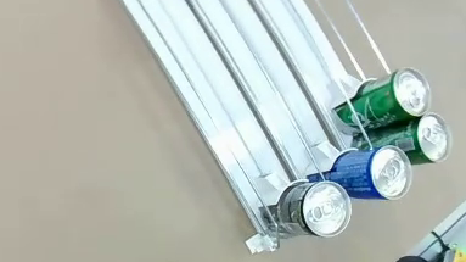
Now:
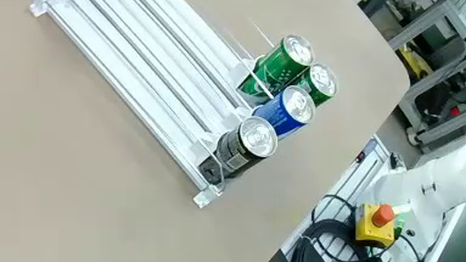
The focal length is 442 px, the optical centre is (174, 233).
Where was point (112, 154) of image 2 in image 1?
[160, 177]
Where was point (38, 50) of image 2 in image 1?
[92, 37]
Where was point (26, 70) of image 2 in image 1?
[74, 61]
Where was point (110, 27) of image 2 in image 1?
[186, 12]
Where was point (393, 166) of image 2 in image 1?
out of view
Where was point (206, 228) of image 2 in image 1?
out of view
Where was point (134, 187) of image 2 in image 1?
[179, 220]
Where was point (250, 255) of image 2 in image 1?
out of view
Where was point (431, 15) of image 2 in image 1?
out of view
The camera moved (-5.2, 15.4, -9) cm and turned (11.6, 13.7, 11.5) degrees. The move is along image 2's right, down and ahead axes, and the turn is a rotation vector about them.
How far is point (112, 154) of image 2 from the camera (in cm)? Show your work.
In image 1: (160, 177)
Lens distortion: small
Corrected for the turn = (160, 177) rotated by (-11.6, -13.7, -11.5) degrees = (50, 281)
Shift in y = 281 - 154 = 127 px
Pixels from centre = 281 - 233 = 48 px
Depth = (focal length * move down - pixels from centre * move ahead) / shift = (442 * 15.4 - 48 * (-9)) / 127 = (6806.8 - (-432)) / 127 = 7238.8 / 127 = 57.0 cm
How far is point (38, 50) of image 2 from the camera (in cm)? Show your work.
In image 1: (92, 37)
Lens distortion: too large to triangulate
Estimated depth ~ 55.0 cm
